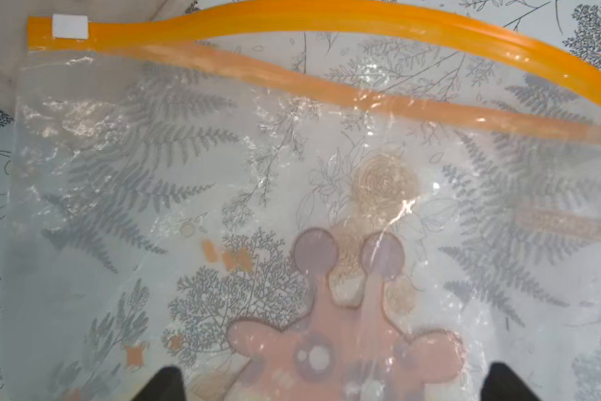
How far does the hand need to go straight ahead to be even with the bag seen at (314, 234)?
134 mm.
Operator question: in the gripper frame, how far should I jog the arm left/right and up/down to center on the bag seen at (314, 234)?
Left 7 mm; down 64 mm.
